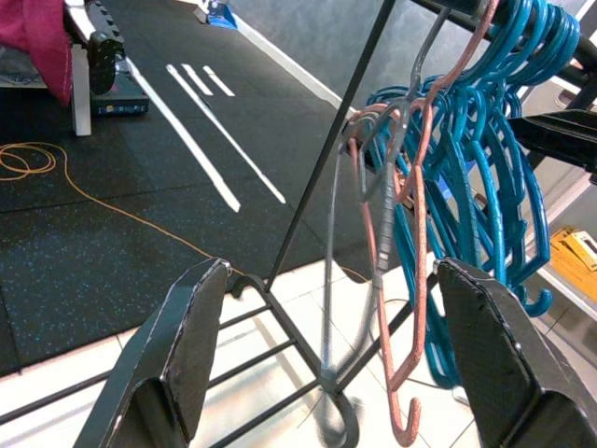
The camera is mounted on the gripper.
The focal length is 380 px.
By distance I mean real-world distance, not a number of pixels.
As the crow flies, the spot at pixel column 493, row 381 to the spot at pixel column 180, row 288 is 7.1 centimeters.
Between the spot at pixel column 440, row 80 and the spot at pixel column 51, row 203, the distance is 111.7 centimeters.
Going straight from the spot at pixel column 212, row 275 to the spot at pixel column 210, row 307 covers 0.8 centimeters.
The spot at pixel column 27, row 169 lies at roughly 109.3 centimeters from the camera.
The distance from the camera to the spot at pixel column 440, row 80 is 24.9 centimeters.
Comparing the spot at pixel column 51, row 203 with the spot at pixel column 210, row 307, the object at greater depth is the spot at pixel column 51, row 203.
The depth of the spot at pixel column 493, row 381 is 7.7 centimeters.
